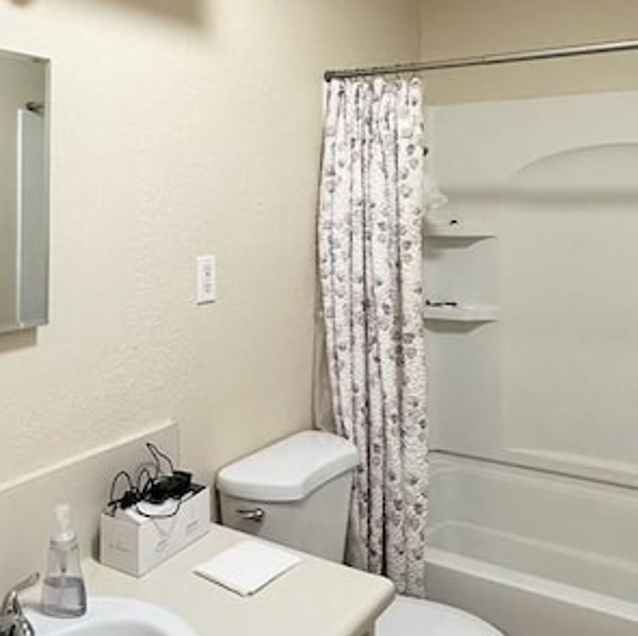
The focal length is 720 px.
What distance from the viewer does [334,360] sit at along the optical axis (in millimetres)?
2090

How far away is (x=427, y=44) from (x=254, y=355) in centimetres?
156

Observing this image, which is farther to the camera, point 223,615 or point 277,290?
point 277,290

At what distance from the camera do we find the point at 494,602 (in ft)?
6.61

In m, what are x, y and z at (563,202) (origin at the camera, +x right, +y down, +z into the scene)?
(0.84, -0.38, 2.69)

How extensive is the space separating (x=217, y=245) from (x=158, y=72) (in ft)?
1.31

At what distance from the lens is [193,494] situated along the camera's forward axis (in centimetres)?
146

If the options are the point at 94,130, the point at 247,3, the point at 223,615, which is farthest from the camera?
the point at 247,3

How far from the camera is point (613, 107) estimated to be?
2563 millimetres

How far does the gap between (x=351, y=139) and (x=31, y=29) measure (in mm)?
1031

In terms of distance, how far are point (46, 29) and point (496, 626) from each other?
6.03 feet

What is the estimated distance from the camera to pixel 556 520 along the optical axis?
105 inches

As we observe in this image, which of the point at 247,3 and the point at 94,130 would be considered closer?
the point at 94,130

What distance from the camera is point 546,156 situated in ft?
8.78

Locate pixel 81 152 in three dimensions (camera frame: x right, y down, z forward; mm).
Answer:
(-455, -307, 1386)

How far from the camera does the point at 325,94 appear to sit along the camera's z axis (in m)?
2.19

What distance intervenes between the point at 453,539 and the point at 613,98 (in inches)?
64.0

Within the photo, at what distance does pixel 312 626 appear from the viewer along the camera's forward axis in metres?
1.15

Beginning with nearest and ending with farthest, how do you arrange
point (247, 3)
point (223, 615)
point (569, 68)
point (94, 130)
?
point (223, 615), point (94, 130), point (247, 3), point (569, 68)

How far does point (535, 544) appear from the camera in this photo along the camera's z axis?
8.77 ft

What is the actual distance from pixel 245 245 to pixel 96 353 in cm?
57

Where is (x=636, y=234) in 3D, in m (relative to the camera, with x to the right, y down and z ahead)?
(1.05, -0.26, 2.58)

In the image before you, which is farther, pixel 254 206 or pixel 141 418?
pixel 254 206
